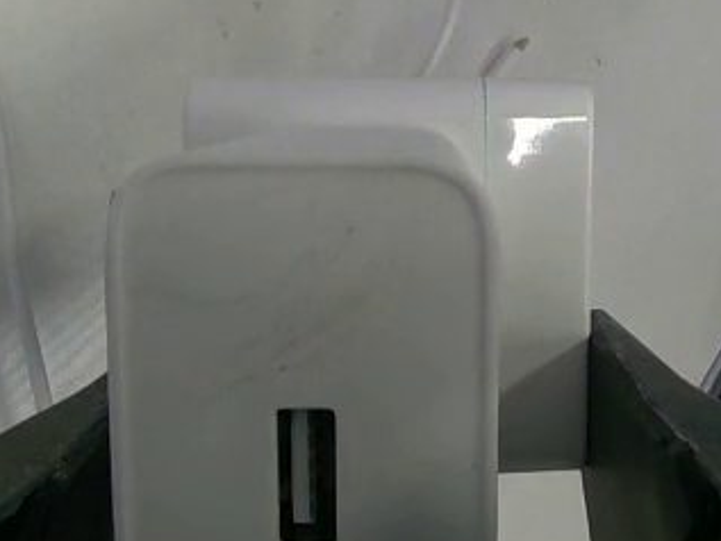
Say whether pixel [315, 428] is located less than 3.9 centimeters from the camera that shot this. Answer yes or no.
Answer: No
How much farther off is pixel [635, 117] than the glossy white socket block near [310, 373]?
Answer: About 32.0 centimeters
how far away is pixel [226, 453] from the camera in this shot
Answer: About 8.1 centimeters
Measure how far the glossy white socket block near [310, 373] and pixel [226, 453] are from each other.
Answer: About 1.0 centimeters
